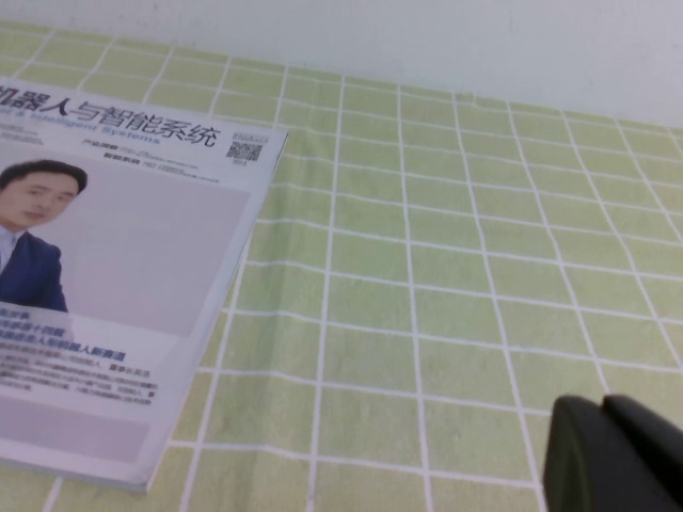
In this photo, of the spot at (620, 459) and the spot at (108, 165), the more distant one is the spot at (108, 165).
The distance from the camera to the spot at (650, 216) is 46.6 cm.
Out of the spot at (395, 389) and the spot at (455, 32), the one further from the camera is the spot at (455, 32).
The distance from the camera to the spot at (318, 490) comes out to 26.4 cm.
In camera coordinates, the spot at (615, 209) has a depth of 46.6 cm.
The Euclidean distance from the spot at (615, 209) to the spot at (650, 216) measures 2.6 cm.
